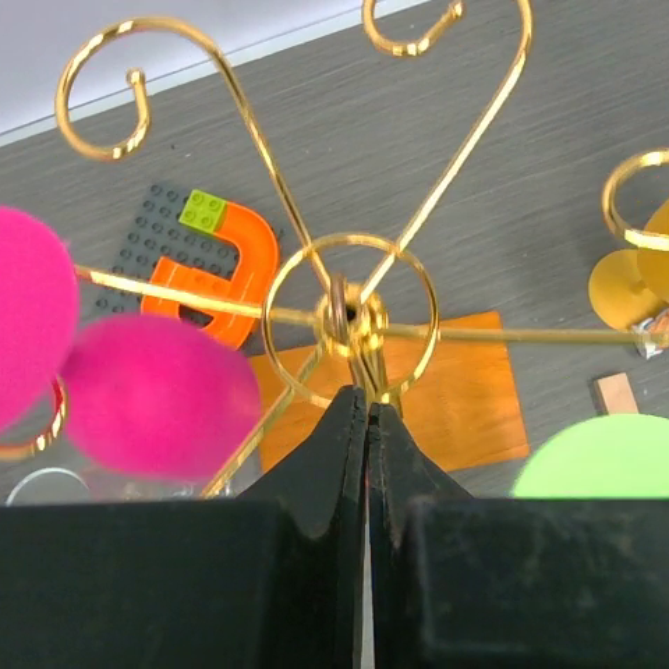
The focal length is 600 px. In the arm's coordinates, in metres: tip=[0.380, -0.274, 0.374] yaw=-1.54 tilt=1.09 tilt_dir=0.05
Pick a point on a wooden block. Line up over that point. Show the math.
Wooden block: pixel (464, 421)
Where the gripper would land: (384, 452)
Error right in the picture ≈ 0.065 m
Error up in the picture ≈ 0.024 m
Picture right, in the arm's axes = (cos(yaw), sin(yaw)) = (cos(-1.54), sin(-1.54)) = (0.031, -1.000)
Picture up, in the arm's axes = (-sin(yaw), cos(yaw)) = (1.000, 0.031)
Move = error right × picture right + error up × picture up = 0.065 × (0.031, -1.000) + 0.024 × (1.000, 0.031) = (0.026, -0.064) m
Goal = tip + move = (0.380, -0.274) + (0.026, -0.064) = (0.406, -0.338) m
Distance to move = √(0.026² + (-0.064)²) = 0.069 m
Already lined up (within 0.02 m)? 0.069 ≥ 0.02, so no
